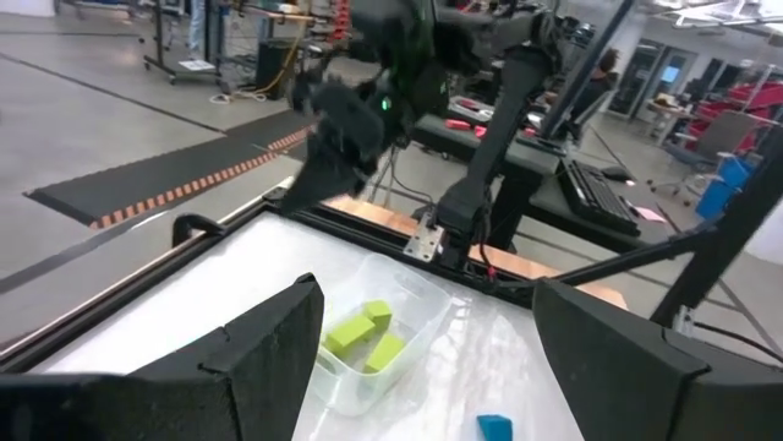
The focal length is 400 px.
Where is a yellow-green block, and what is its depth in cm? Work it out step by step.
Location: (376, 308)
Endpoints: (370, 301), (388, 324)
Apparent size = √((388 - 370)² + (324 - 301)²) = 29 px
Real size ≈ 3.9 cm
Distance from the camera = focal length · real size / apparent size = 400 · 3.9 / 29 = 53.8 cm
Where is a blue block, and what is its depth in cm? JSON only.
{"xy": [493, 423], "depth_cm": 44.4}
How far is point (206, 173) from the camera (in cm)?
251.0
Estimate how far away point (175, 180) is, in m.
2.35
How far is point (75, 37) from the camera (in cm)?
425.5
